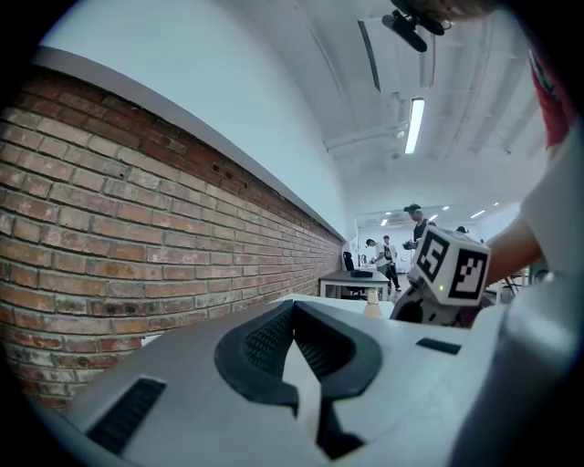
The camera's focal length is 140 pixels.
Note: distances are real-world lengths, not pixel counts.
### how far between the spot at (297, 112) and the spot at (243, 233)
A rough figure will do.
5 ft.

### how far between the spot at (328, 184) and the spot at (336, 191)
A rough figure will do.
2 ft.

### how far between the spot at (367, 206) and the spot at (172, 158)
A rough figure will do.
12 ft.

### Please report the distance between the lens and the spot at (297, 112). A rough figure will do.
4 ft.

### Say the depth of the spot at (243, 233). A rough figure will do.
2 ft.

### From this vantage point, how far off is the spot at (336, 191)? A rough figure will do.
8 ft.

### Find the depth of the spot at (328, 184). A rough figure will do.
6 ft.

